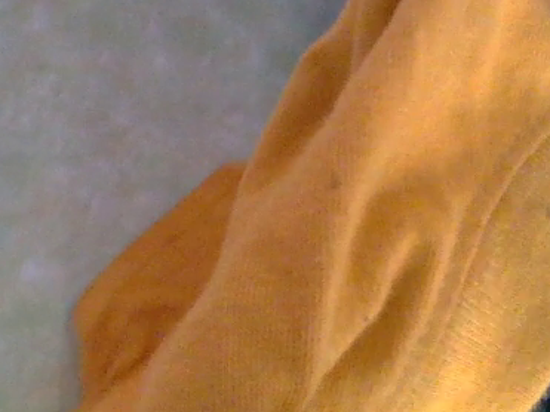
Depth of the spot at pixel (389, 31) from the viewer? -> Around 7.9 centimetres.
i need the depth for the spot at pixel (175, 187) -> Roughly 53.9 centimetres from the viewpoint.
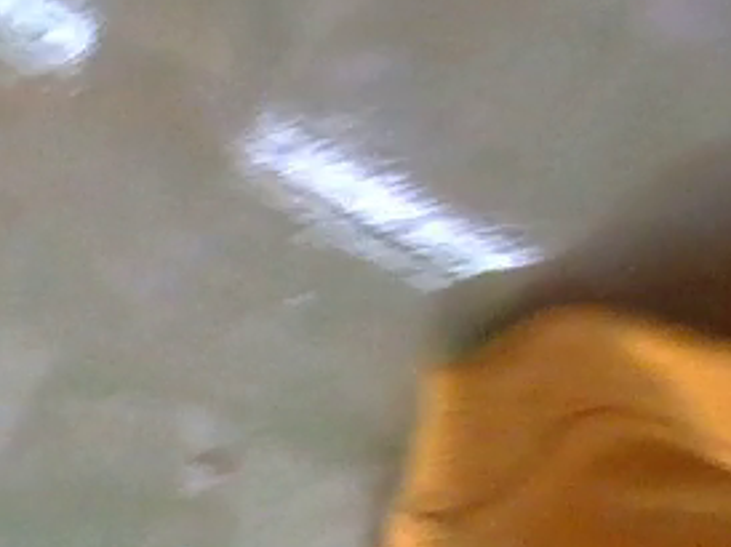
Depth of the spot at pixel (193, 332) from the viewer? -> Around 14.2 centimetres.
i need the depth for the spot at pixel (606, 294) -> Roughly 14.0 centimetres from the viewpoint.
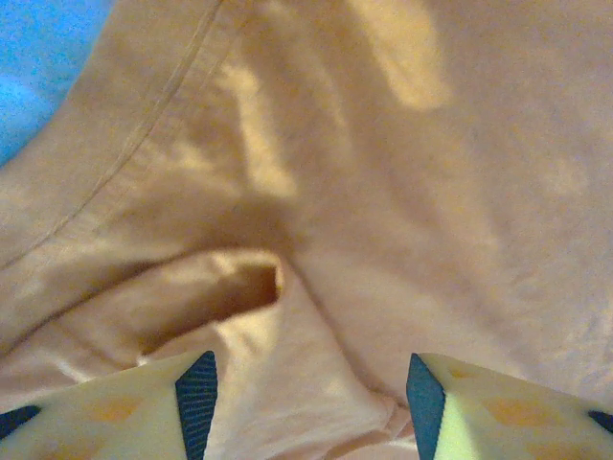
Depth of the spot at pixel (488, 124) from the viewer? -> Around 14.7 centimetres.
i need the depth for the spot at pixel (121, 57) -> Roughly 9.5 centimetres from the viewpoint.
